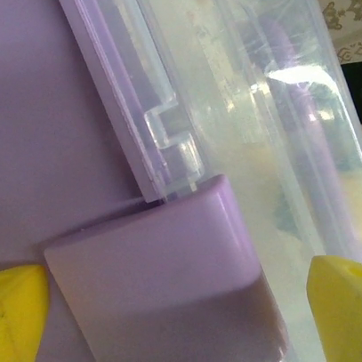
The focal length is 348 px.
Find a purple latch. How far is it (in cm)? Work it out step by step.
Pixel: (152, 273)
Endpoints: (83, 333), (259, 264)
Apparent span = sqrt((259 - 83)**2 + (333 - 264)**2) = 189 px
Actual span ~ 4.9 cm
Distance = focal length * actual span / apparent span = 348 * 4.9 / 189 = 9.0 cm
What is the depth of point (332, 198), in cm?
13.1
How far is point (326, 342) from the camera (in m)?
0.085
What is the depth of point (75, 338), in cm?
9.1
